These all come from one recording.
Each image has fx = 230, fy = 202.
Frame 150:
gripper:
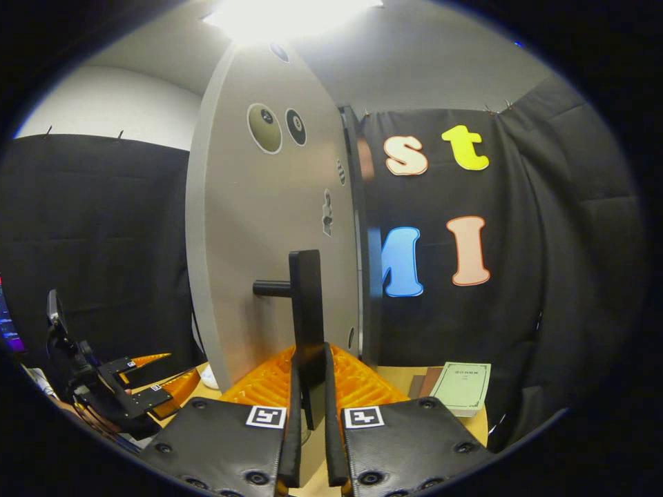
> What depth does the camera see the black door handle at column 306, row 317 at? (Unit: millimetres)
About 107 mm.
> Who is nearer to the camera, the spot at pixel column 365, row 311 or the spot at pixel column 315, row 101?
The spot at pixel column 315, row 101 is closest.
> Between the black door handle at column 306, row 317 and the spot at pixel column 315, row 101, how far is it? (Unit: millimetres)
It's about 310 mm.
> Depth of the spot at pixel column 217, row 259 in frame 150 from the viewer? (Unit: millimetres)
89 mm, roughly.
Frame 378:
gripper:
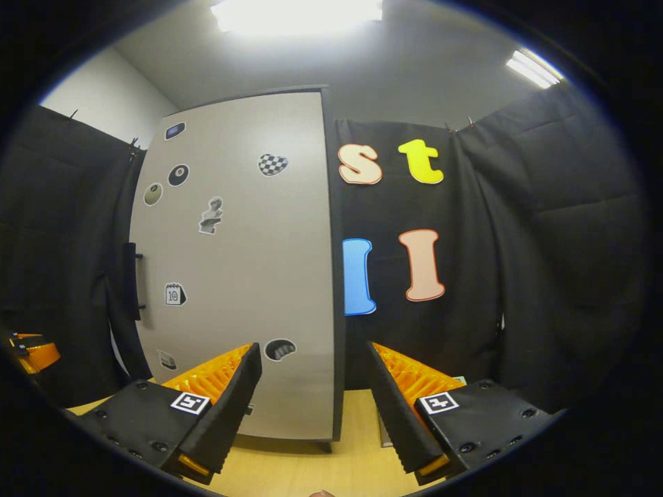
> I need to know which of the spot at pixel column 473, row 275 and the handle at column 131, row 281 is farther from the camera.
My answer is the spot at pixel column 473, row 275.
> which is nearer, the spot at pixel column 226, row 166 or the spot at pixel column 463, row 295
The spot at pixel column 226, row 166 is closer.
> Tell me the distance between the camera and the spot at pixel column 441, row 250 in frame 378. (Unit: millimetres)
Roughly 816 mm from the viewpoint.
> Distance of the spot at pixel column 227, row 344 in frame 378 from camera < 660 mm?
Yes
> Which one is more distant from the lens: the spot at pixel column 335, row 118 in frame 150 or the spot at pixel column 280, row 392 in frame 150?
The spot at pixel column 335, row 118 in frame 150, by depth.
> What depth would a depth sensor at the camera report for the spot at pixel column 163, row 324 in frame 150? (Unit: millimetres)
782 mm from the camera.
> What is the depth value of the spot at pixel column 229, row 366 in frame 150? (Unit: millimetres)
Estimated at 84 mm.
